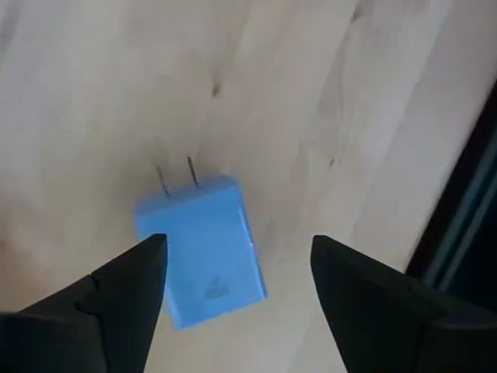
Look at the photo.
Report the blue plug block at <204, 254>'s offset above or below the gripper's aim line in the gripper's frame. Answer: down 2.0 cm
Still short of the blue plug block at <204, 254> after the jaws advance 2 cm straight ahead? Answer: yes
